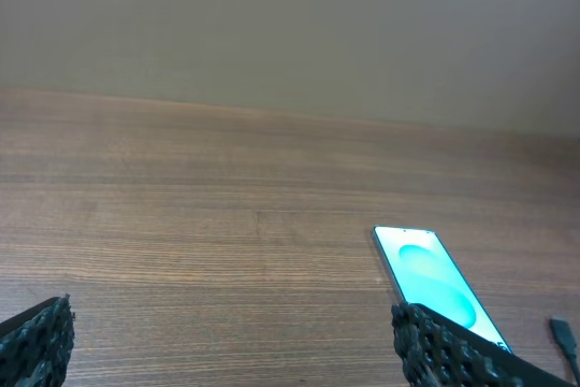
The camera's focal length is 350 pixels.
[INFO] distance from fingertips to the phone: 0.278 meters.
